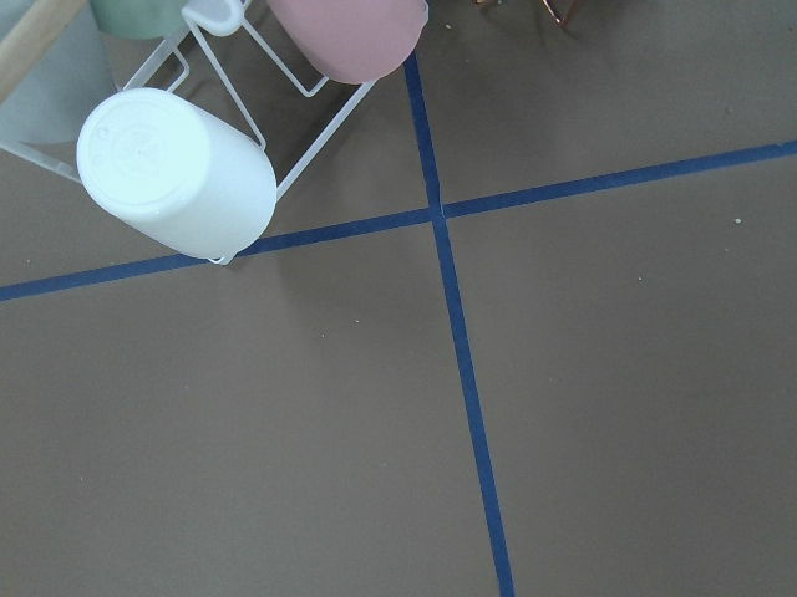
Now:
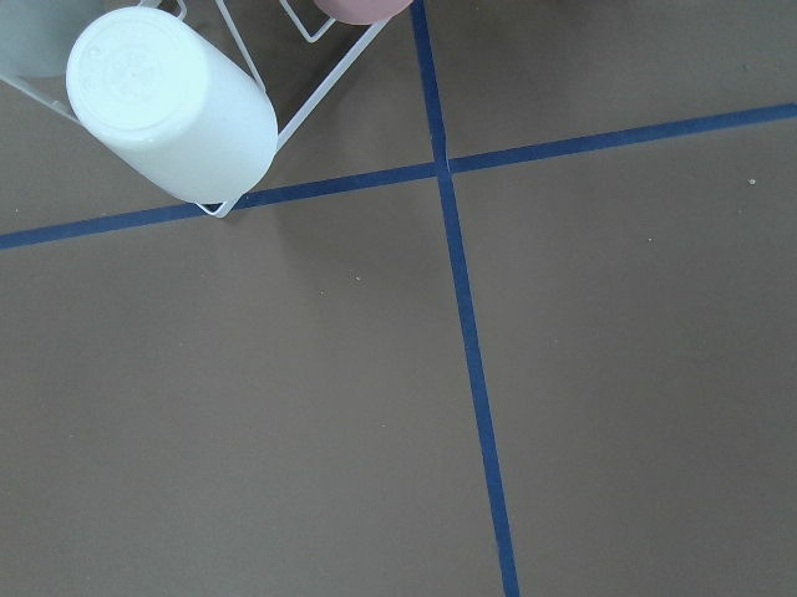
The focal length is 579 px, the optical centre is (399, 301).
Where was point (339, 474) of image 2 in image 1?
[342, 513]
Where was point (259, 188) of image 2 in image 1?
[261, 238]
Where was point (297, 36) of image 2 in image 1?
[294, 91]
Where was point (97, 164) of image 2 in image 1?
[105, 216]
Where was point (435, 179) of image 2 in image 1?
[430, 224]
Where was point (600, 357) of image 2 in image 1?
[594, 394]
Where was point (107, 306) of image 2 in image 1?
[116, 352]
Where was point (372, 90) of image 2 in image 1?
[368, 140]
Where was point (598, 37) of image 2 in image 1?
[584, 86]
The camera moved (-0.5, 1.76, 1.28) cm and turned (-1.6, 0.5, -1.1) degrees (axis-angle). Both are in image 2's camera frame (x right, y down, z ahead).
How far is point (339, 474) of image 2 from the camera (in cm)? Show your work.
In image 1: (342, 513)
Lens distortion: small
Corrected for the turn = (342, 513) rotated by (1.6, -0.5, 1.1) degrees = (334, 494)
Shift in y = 494 - 474 = 20 px
Pixels from centre = 494 - 301 = 193 px
Depth = (focal length * move down - pixels from centre * move ahead) / shift = (579 * 1.76 - 193 * 1.28) / 20 = (1019.04 - 247.04) / 20 = 772 / 20 = 38.6 cm
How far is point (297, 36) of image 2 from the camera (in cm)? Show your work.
In image 1: (294, 91)
Lens distortion: small
Corrected for the turn = (294, 91) rotated by (1.6, -0.5, 1.1) degrees = (292, 70)
Shift in y = 70 - 36 = 34 px
Pixels from centre = 70 - 301 = -231 px
Depth = (focal length * move down - pixels from centre * move ahead) / shift = (579 * 1.76 - (-231) * 1.28) / 34 = (1019.04 - (-295.68)) / 34 = 1314.72 / 34 = 38.7 cm
